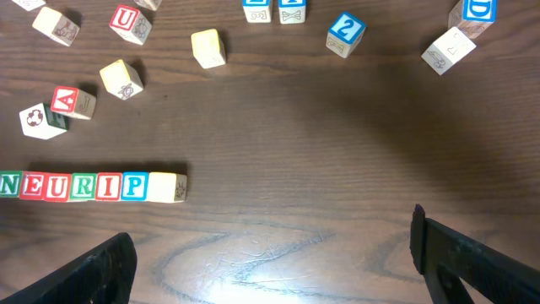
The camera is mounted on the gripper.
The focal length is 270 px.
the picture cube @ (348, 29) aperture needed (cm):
3.5
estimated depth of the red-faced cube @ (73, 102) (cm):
31.1
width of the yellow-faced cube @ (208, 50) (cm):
3.5
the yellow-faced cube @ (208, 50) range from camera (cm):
30.3
